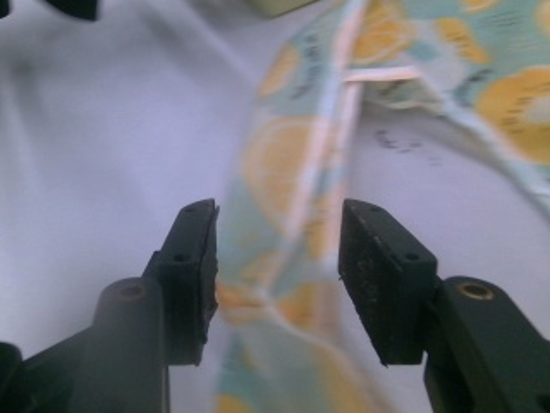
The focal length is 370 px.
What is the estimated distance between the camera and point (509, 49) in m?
0.190

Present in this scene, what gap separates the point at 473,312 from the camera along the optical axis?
0.063 meters

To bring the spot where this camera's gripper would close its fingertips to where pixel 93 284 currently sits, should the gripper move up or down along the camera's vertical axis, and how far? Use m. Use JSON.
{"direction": "down", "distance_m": 0.026}

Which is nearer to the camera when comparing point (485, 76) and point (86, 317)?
point (86, 317)

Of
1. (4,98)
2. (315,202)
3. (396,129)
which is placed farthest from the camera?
(4,98)

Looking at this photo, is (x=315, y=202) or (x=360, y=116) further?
(x=360, y=116)

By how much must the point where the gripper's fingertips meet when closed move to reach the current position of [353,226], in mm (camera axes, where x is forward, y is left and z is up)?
(-19, -19, 2)

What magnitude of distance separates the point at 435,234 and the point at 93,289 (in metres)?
0.139

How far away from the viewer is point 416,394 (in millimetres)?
122

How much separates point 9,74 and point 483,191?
0.281 meters

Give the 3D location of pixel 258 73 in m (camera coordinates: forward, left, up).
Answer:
(0.208, 0.009, 0.074)

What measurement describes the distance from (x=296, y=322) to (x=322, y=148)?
6.8 centimetres

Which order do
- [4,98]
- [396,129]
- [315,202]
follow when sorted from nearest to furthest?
1. [315,202]
2. [396,129]
3. [4,98]

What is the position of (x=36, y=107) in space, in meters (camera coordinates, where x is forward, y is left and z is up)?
(0.212, 0.143, 0.059)

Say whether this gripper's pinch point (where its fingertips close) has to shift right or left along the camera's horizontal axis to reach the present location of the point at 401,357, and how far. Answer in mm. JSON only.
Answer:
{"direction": "right", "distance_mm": 26}

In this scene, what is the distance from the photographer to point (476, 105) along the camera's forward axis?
0.580 ft

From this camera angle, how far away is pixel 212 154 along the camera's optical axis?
181 millimetres

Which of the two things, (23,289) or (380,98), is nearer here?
(23,289)

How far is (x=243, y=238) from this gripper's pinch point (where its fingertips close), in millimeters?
29

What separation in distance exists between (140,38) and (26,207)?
0.131m

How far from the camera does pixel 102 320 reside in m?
0.059

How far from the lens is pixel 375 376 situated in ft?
0.411

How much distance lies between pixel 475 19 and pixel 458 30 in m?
0.011

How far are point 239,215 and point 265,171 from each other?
0.071 ft

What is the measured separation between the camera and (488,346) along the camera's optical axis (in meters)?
0.056

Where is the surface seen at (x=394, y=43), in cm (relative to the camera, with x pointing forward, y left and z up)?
(19.8, -6.1, 8.4)

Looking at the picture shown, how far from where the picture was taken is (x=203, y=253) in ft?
0.249
